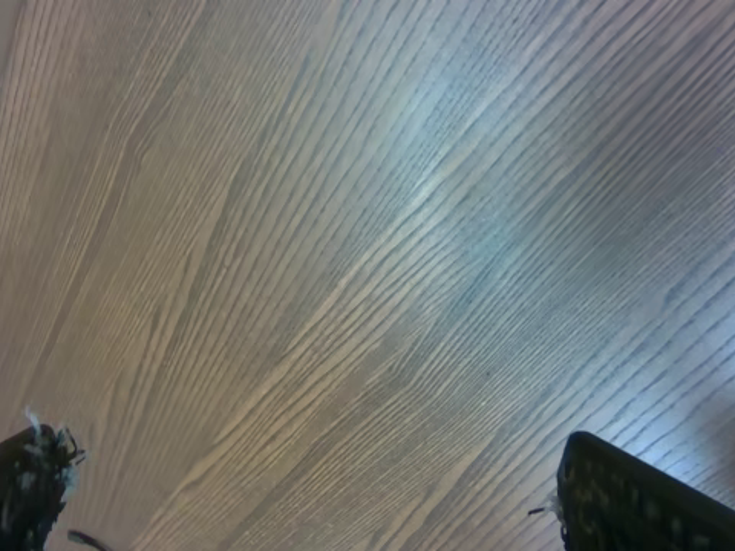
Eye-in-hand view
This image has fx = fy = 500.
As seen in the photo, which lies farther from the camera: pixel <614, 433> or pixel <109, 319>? Pixel <109, 319>
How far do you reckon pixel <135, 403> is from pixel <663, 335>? 46.8 centimeters
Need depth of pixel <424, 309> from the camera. 37.8 centimeters
